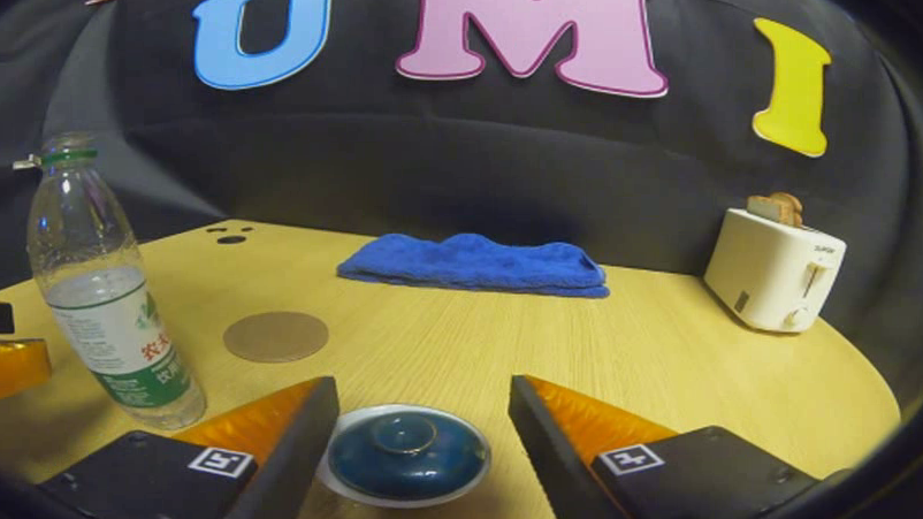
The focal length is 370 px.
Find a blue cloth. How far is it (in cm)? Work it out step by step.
Pixel: (477, 262)
Edge pixels: (352, 254), (604, 271)
Size in the image = sqrt((604 - 352)**2 + (271 - 254)**2) = 253 px
Actual size ~ 35.0 cm
Distance = focal length * actual size / size in the image = 370 * 35.0 / 253 = 51.2 cm
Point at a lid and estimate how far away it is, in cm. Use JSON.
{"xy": [406, 453], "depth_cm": 13.3}
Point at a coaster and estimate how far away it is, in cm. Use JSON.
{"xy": [276, 335], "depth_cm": 32.4}
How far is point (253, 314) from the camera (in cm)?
35.9
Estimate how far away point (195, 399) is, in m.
0.193
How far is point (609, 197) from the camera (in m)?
0.485
